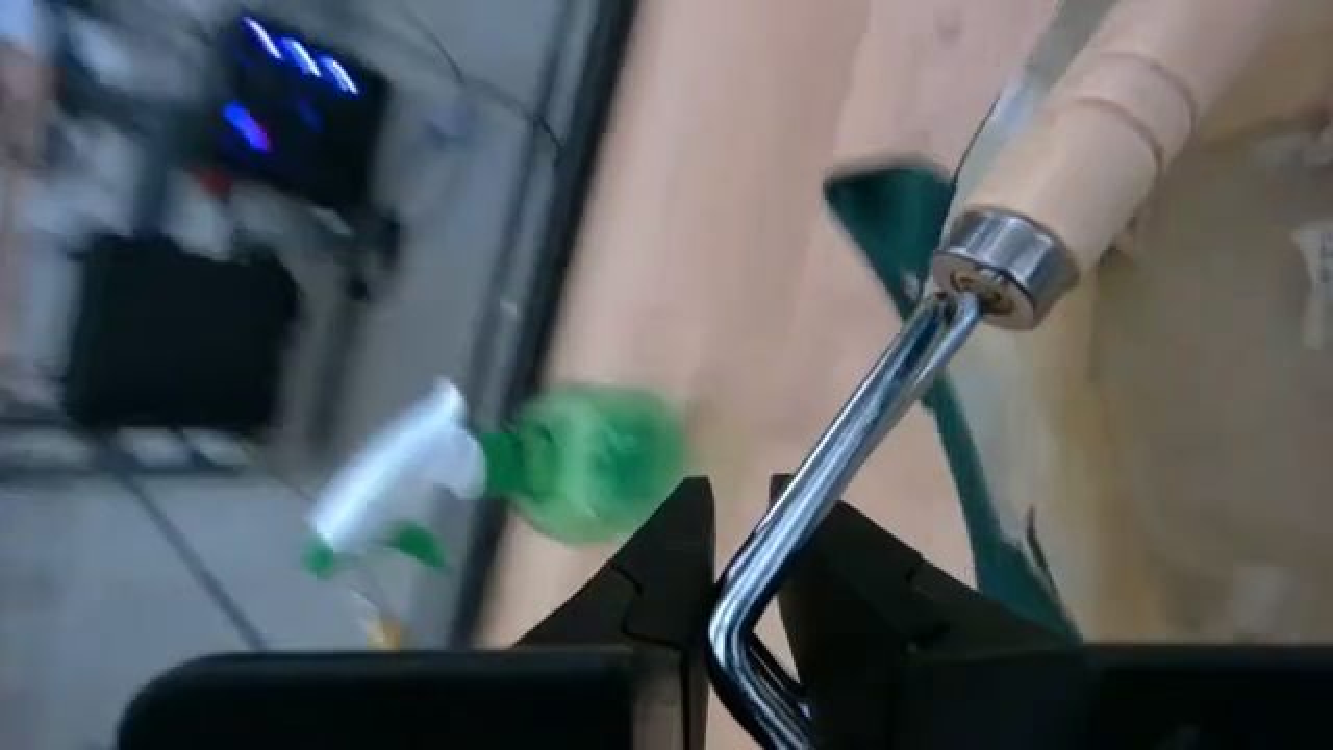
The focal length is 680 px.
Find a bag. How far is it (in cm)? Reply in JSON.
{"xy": [188, 315], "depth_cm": 192.5}
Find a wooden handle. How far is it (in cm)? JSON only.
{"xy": [1075, 173], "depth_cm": 7.3}
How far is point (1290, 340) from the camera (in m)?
0.220
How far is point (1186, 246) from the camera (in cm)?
23.8
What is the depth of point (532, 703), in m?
0.036
